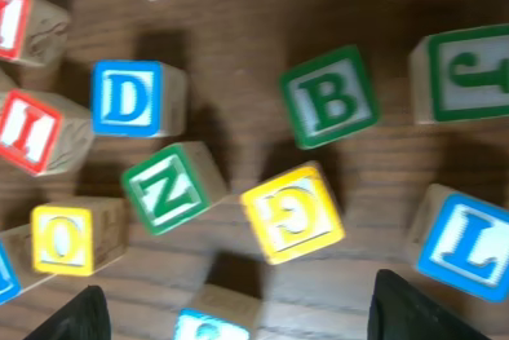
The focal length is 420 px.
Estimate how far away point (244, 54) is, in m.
0.188
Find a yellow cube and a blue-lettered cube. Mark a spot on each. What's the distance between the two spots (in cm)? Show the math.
Yellow cube: at (79, 224), depth ~ 18.0 cm
Blue-lettered cube: at (138, 87), depth ~ 16.9 cm
Gap in the image plane ~ 6.4 cm
Depth gap = 18.0 - 16.9 = 1.1 cm
Distance = sqrt(gap in the image plane**2 + depth gap**2) = sqrt(6.4**2 + 1.1**2) = 6.5 cm
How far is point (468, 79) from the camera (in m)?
0.139
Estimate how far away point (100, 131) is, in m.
0.175
